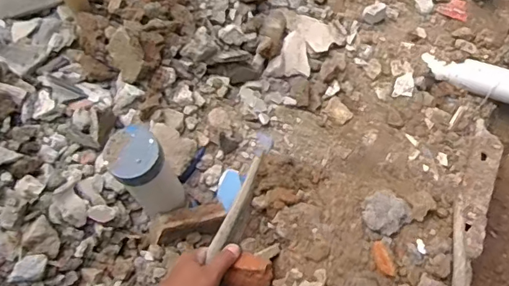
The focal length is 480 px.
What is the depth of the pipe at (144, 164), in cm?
114.3
